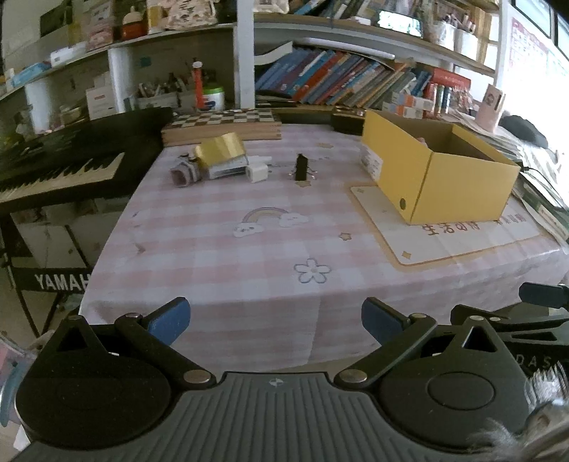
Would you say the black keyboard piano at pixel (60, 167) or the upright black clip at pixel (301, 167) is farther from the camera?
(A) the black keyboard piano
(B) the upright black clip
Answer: (A) the black keyboard piano
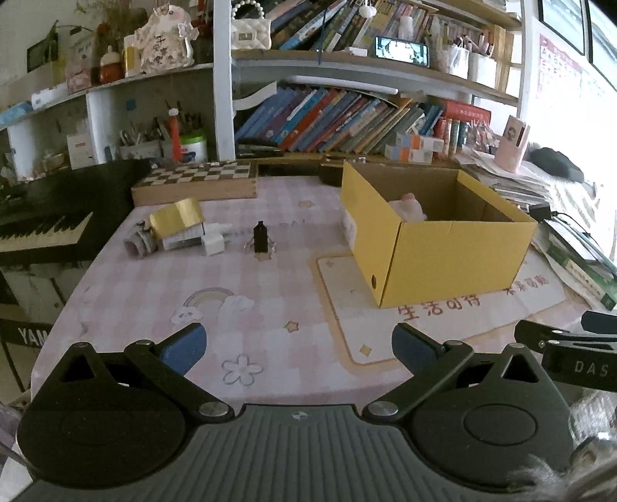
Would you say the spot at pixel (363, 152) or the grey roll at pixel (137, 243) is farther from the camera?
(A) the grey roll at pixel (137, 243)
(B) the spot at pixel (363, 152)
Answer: (B) the spot at pixel (363, 152)
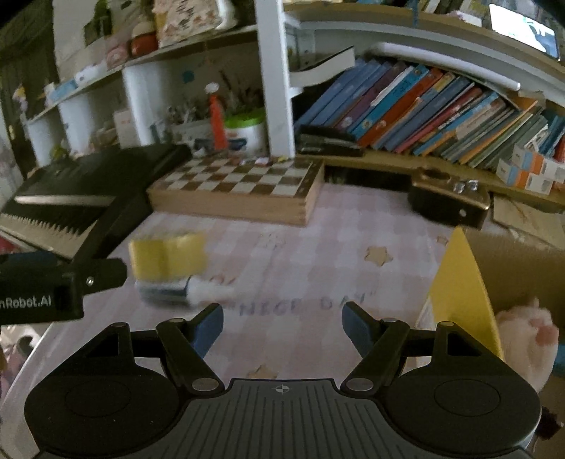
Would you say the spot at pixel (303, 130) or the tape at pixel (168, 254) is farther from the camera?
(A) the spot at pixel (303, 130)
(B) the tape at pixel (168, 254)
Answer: (A) the spot at pixel (303, 130)
